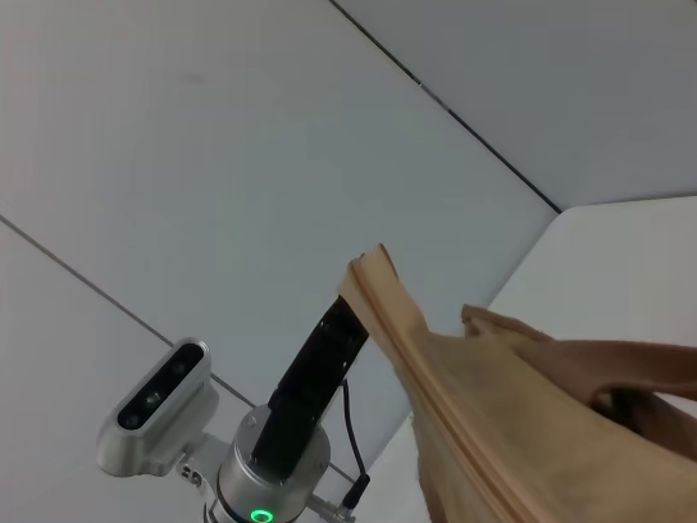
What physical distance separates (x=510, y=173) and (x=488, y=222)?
0.064 m

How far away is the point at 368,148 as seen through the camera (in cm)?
87.1

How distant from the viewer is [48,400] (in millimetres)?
795

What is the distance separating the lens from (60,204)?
0.794 m

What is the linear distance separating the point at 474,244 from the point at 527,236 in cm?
6.7

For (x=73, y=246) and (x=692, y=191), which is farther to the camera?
(x=73, y=246)

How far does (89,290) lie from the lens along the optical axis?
0.802m

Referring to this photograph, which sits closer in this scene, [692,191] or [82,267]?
[692,191]

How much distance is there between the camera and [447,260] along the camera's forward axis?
0.899 m

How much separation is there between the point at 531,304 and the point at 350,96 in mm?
301

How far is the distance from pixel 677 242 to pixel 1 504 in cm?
69.0

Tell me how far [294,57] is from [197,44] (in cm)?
10.3

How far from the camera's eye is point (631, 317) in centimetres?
64.8

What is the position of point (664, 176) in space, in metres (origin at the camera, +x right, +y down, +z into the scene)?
(0.290, -0.078, 0.718)

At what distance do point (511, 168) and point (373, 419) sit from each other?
1.093ft

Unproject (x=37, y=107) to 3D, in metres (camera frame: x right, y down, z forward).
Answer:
(-0.312, -0.155, 0.786)

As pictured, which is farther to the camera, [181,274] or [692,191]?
[181,274]

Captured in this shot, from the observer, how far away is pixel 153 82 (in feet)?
2.665

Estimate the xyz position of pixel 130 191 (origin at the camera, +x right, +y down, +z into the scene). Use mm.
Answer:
(-227, -73, 810)

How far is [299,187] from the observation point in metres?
0.854

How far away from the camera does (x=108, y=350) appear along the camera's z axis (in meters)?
0.809
